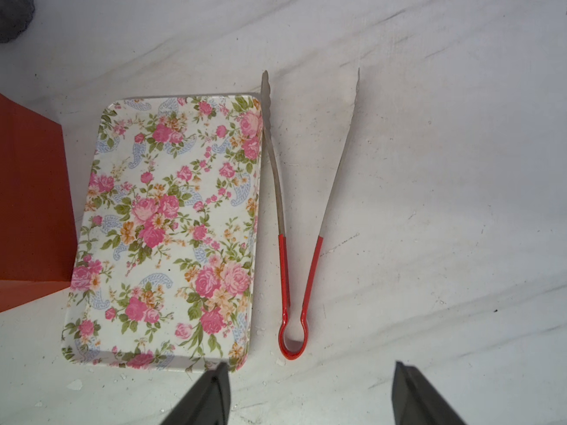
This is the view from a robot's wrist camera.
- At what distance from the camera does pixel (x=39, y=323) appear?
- Pixel (x=39, y=323) sits about 37.1 cm away.
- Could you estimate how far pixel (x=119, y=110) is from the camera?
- Roughly 41.0 cm.
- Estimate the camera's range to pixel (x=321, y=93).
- Estimated at 36.8 cm.
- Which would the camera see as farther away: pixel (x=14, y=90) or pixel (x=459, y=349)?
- Pixel (x=14, y=90), it's more distant.
